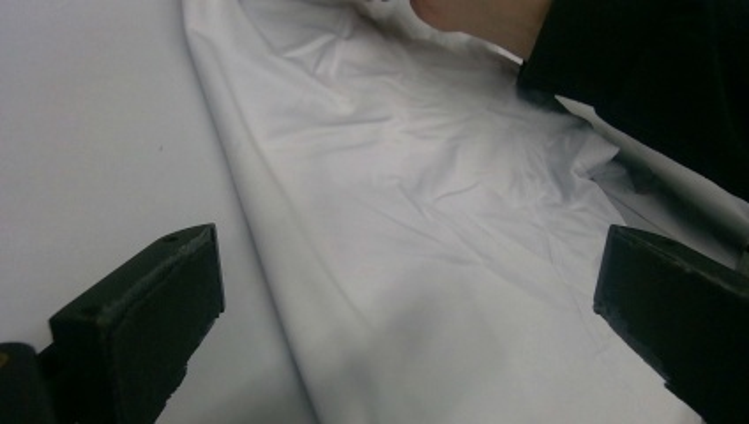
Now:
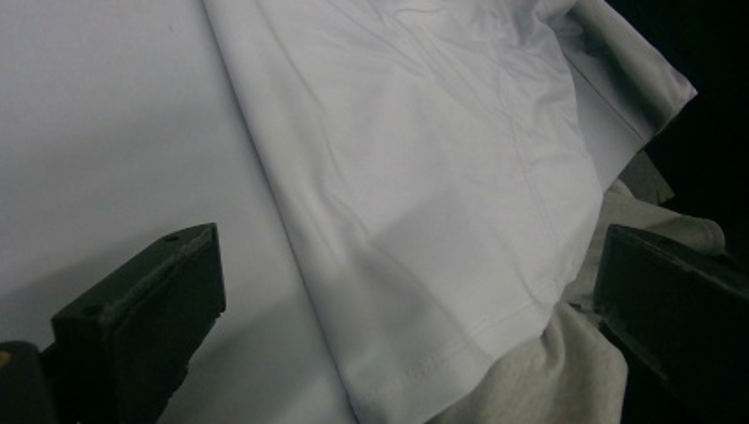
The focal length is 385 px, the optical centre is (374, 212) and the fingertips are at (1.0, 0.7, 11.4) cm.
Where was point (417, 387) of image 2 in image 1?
out of view
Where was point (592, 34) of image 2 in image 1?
[638, 171]
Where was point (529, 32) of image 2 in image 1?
[571, 188]
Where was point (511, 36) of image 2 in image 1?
[553, 193]
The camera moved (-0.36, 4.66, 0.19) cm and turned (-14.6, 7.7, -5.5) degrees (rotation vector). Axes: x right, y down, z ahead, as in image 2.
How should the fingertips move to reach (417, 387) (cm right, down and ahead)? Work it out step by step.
Same point in image 1: out of view, so can't triangulate
Estimated depth ≈ 13.2 cm
Right of the camera = (x - centre x) × depth / focal length = (417 - 374) × 13.2 / 385 = 1.5 cm
Down from the camera = (y - centre y) × depth / focal length = (387 - 212) × 13.2 / 385 = 6.0 cm
From the fingertips = (right, down, depth) - fingertips = (1.5, 6.0, 13.2) - (1.0, 0.7, 11.4) = (0.5, 5.3, 1.8) cm
If I closed now, would that point be between the fingertips? no
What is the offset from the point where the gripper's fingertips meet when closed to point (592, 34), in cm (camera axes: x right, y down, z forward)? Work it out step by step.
Same point in image 1: (638, 171)
Lens distortion: small
Without the rotation = (638, 171) rotated by (14.6, -7.7, 5.5) degrees = (586, 98)
Parallax in y = 98 - 34 = 64 px
Pixels from centre = 98 - 212 = -114 px
Depth = (focal length × move down - pixels from centre × move ahead) / parallax = (385 × 4.66 - (-114) × 0.19) / 64 = (1794.1 - (-21.66)) / 64 = 1815.76 / 64 = 28.4 cm
Right of the camera ≈ 16.3 cm
Down from the camera ≈ -13.2 cm
From the fingertips = (right, down, depth) - fingertips = (16.3, -13.2, 28.4) - (1.0, 0.7, 11.4) = (15.3, -13.9, 17.0) cm
If I closed now, would that point be between the fingertips? no
